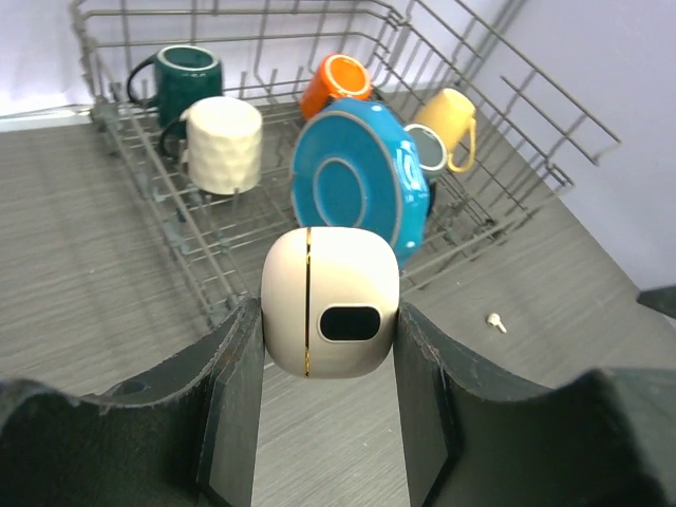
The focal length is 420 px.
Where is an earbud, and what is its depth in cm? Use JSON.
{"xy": [330, 284], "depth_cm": 12.4}
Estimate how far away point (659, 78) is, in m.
0.688
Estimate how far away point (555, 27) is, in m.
0.795
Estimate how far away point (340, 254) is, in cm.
12.5
